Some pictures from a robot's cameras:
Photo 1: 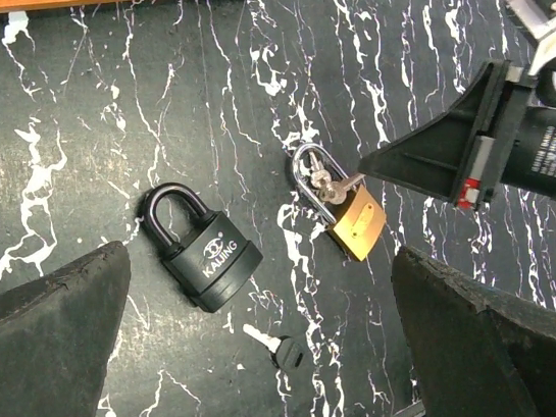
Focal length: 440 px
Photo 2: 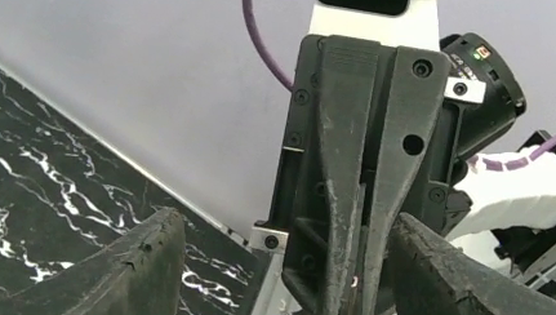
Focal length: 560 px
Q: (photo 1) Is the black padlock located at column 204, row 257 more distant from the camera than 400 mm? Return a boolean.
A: False
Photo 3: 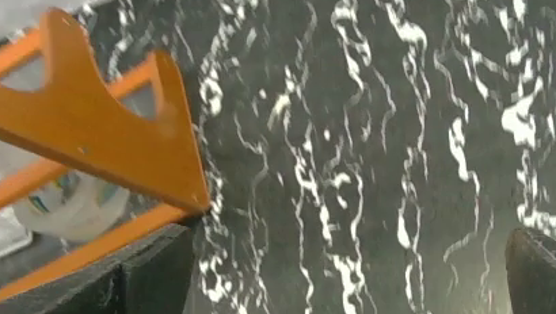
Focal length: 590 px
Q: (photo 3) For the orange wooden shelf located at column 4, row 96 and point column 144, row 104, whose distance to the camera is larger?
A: Point column 144, row 104, I'd say.
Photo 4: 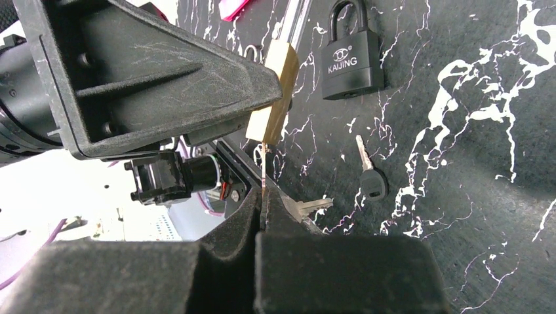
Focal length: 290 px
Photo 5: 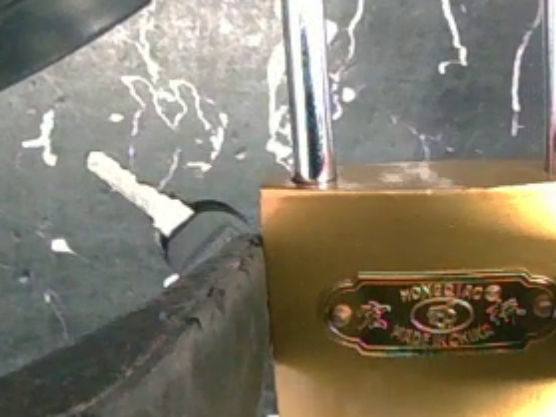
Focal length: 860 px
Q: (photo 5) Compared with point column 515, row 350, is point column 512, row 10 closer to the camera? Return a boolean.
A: False
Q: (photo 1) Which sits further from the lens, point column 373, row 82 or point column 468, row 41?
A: I think point column 468, row 41.
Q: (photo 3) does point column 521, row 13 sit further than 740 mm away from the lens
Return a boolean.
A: False
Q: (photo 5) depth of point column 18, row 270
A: It's about 274 mm away.
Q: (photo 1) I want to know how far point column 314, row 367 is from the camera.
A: It's about 378 mm away.
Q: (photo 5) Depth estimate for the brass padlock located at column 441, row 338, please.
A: 137 mm from the camera.
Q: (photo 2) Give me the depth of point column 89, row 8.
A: 779 mm.
